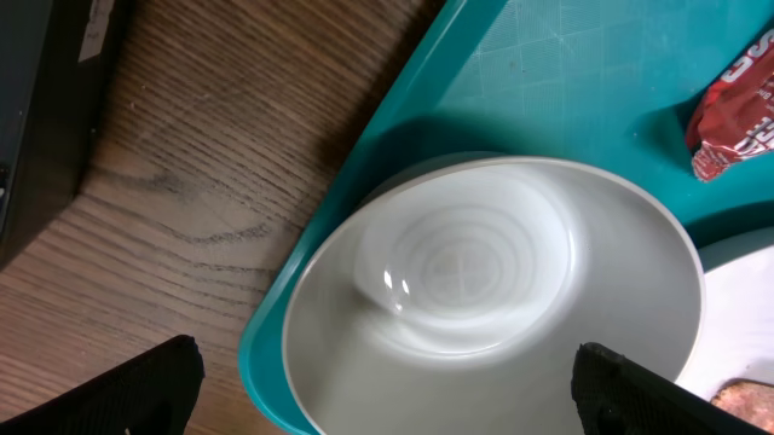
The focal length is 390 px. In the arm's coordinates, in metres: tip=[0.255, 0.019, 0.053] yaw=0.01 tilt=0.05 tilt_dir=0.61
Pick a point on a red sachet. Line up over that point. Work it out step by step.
Red sachet: at (733, 115)
Spot straight below the gripper: (379, 247)
Error right in the picture ≈ 0.109 m
Error up in the picture ≈ 0.051 m
Picture right, in the arm's axes = (cos(yaw), sin(yaw)) = (cos(0.01), sin(0.01)) = (1.000, 0.010)
Picture up, in the arm's axes = (-sin(yaw), cos(yaw)) = (-0.010, 1.000)
Move = error right · picture right + error up · picture up = 0.109 · (1.000, 0.010) + 0.051 · (-0.010, 1.000) = (0.108, 0.052) m
Goal = tip + move = (0.255, 0.019) + (0.108, 0.052) = (0.363, 0.071) m
Distance to move = √(0.108² + 0.052²) = 0.120 m
Already lined up (within 0.02 m)? 0.120 ≥ 0.02, so no
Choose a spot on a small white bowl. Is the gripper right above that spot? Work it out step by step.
Small white bowl: at (460, 260)
Spot straight below the gripper: (379, 247)
Error right in the picture ≈ 0.031 m
Error up in the picture ≈ -0.006 m
Picture right, in the arm's axes = (cos(yaw), sin(yaw)) = (cos(0.01), sin(0.01)) = (1.000, 0.010)
Picture up, in the arm's axes = (-sin(yaw), cos(yaw)) = (-0.010, 1.000)
Move = error right · picture right + error up · picture up = 0.031 · (1.000, 0.010) + (-0.006) · (-0.010, 1.000) = (0.031, -0.006) m
Goal = tip + move = (0.255, 0.019) + (0.031, -0.006) = (0.286, 0.013) m
Distance to move = √(0.031² + (-0.006)²) = 0.032 m
Lined up (within 0.02 m)? 0.032 ≥ 0.02, so no
